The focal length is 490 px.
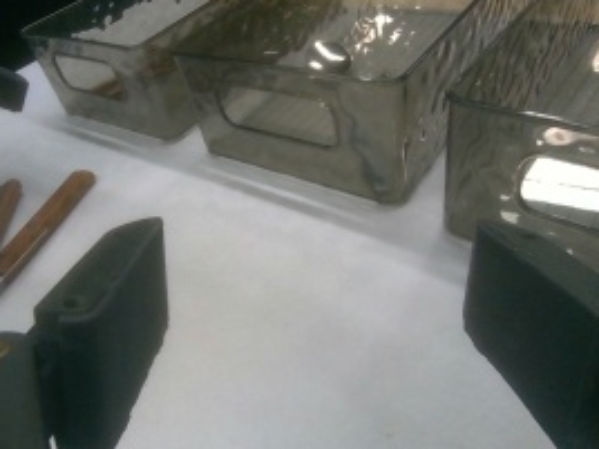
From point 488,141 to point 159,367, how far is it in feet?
0.565

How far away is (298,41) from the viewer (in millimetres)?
397

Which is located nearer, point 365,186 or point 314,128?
point 365,186

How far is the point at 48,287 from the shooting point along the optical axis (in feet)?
0.882

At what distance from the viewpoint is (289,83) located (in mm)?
248

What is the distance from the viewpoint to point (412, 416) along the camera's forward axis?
7.39 inches

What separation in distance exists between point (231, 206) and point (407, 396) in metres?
0.153

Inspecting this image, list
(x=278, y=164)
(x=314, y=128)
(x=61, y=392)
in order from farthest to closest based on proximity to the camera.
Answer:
(x=314, y=128) → (x=278, y=164) → (x=61, y=392)

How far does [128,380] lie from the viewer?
77 mm

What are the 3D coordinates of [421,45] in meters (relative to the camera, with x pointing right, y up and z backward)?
(0.099, 0.147, -0.402)

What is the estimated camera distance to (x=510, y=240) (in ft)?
0.290

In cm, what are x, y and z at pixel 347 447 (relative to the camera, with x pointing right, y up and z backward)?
(1.8, -8.3, -18.3)

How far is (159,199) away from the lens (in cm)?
31.2

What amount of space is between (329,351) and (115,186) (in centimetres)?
20.1

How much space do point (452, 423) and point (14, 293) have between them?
23.8 centimetres

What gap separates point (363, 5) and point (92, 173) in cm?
29.7

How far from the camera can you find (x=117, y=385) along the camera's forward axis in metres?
0.072

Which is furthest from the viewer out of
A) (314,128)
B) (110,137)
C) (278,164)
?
(110,137)

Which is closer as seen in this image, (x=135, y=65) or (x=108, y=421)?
(x=108, y=421)

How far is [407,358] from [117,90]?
279mm

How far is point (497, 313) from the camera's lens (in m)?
0.090

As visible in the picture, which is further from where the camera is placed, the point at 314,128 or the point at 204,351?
the point at 314,128

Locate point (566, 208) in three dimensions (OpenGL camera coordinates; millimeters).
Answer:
(127, 8, -239)
